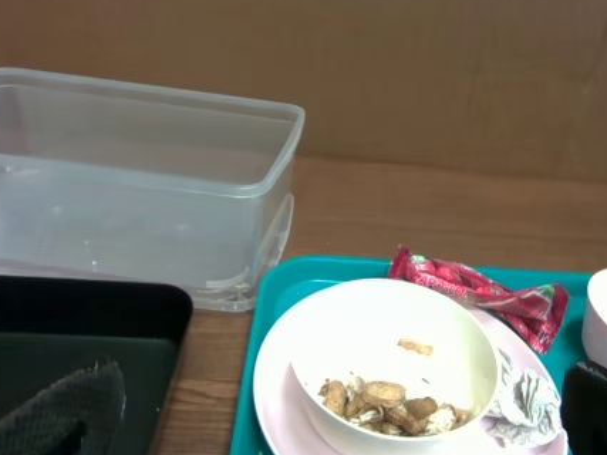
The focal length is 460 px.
Query: Suppose you stand behind the camera facing the same way. Which shoulder, right or left, is the shiny red wrapper closer to?
Result: Right.
Query: If this photo were mirrored left to right, would the shiny red wrapper end up on the left half?
Result: Yes.
